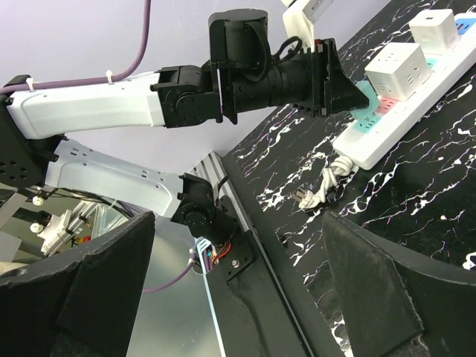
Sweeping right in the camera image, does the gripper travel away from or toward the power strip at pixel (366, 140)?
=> Toward.
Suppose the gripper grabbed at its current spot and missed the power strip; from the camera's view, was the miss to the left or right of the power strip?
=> Left.
